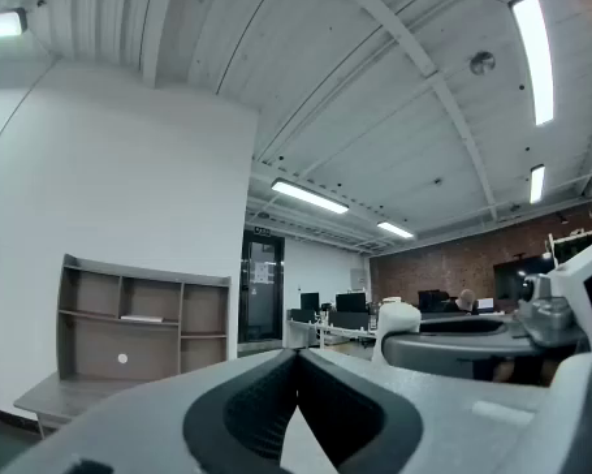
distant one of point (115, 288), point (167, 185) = point (167, 185)
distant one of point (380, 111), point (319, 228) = point (319, 228)
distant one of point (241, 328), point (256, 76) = point (241, 328)
